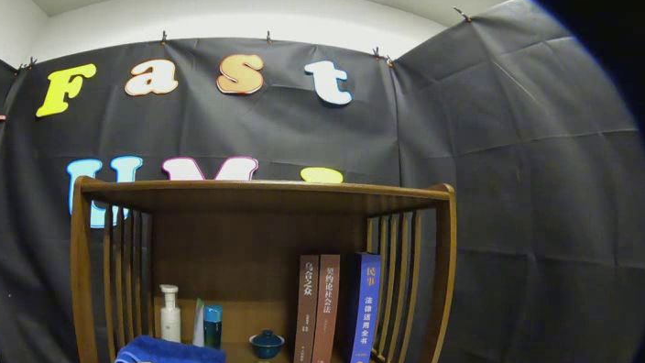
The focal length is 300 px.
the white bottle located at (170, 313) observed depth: 47.4cm
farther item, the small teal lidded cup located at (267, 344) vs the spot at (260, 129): The spot at (260, 129)
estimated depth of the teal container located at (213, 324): 48.9cm
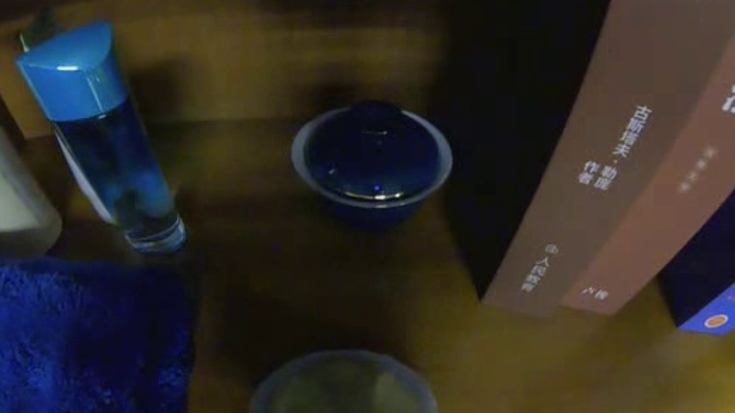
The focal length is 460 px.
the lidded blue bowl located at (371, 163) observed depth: 20.3cm
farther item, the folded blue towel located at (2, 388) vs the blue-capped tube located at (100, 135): The blue-capped tube
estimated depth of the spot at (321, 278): 21.7cm
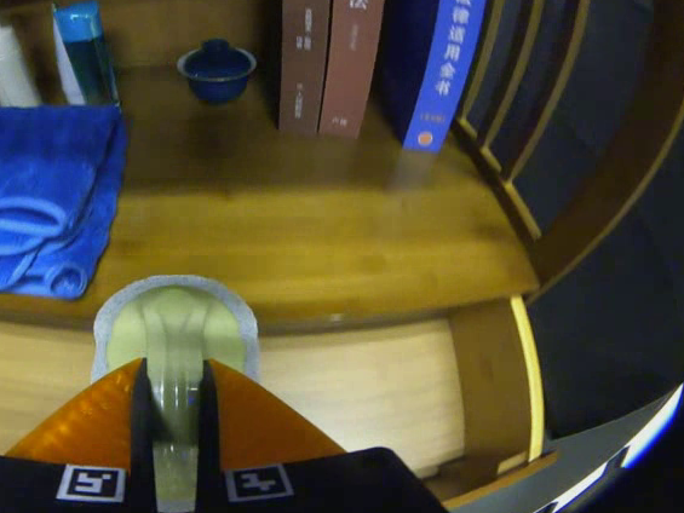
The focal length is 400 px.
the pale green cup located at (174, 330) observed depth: 13.7cm
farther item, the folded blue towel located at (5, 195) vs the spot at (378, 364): The spot at (378, 364)
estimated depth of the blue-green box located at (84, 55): 23.4cm
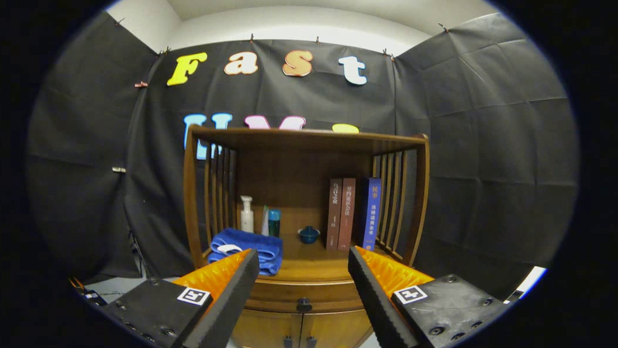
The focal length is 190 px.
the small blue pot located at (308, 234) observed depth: 59.7cm
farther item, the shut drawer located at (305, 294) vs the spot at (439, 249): The spot at (439, 249)
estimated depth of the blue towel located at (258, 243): 45.8cm
